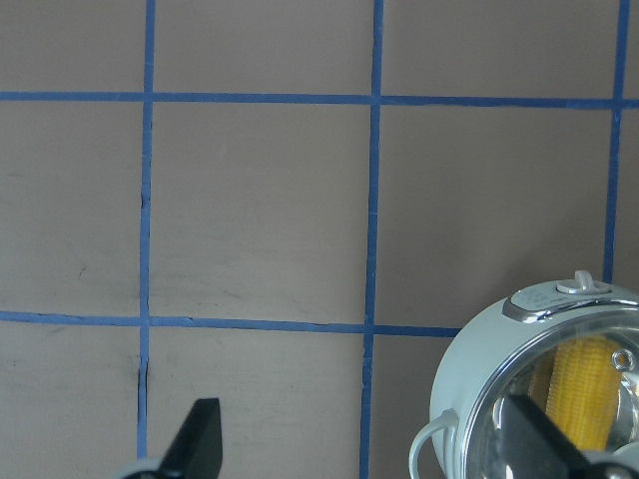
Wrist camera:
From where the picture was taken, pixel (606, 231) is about 0.47m away.
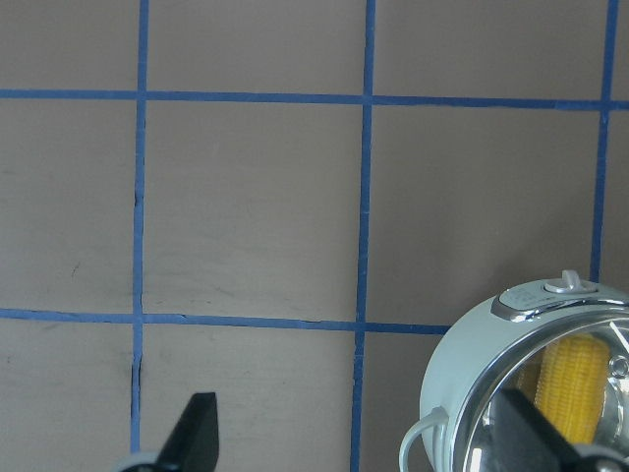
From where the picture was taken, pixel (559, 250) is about 0.47m away.
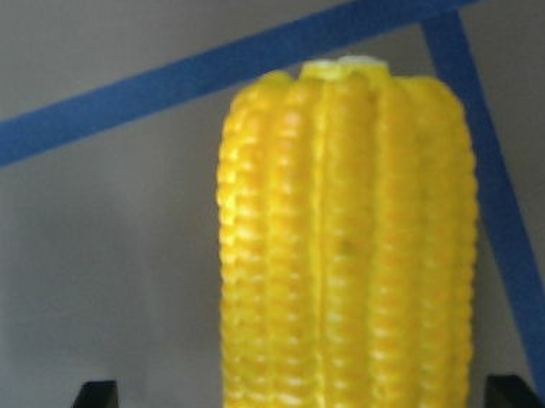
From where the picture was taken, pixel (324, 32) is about 0.16m away.
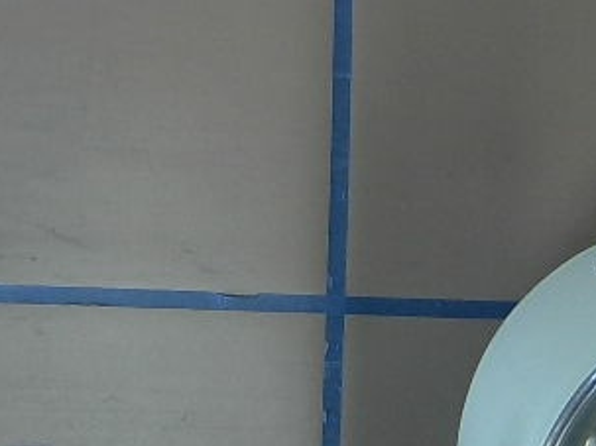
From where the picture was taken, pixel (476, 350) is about 0.49m away.
